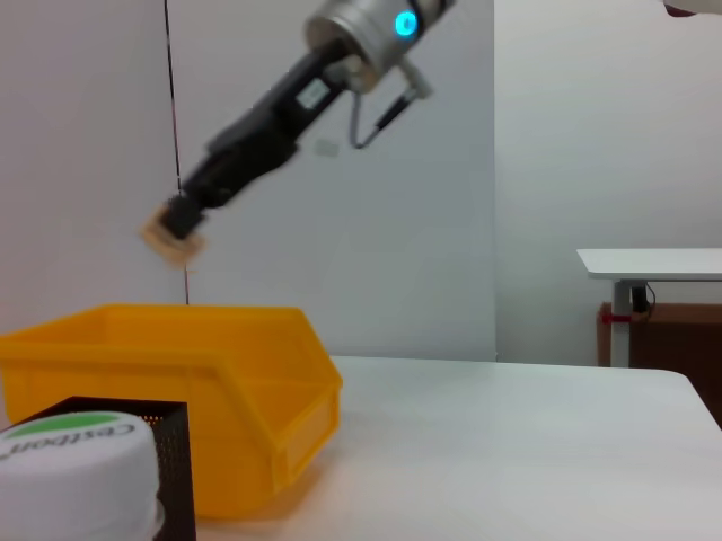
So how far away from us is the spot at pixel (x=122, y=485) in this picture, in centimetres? 12.9
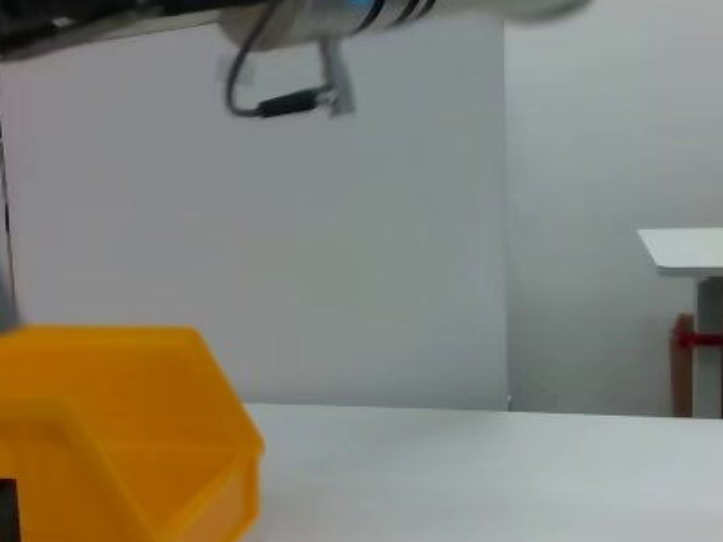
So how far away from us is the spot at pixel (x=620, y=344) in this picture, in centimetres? 257.3
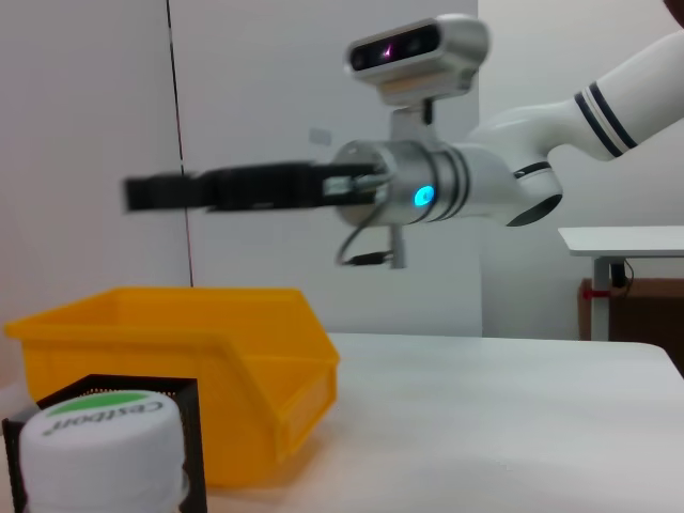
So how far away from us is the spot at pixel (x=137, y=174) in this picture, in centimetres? 80.8
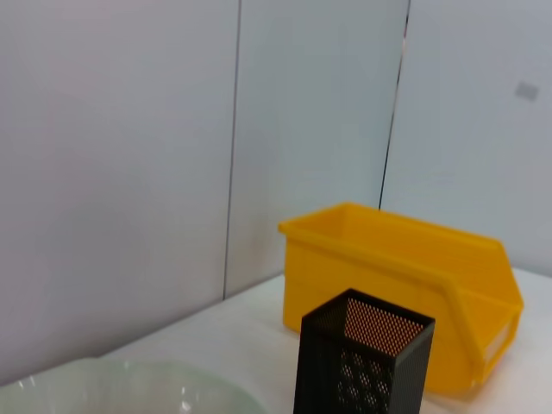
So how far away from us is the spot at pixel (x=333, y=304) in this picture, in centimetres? 40.3
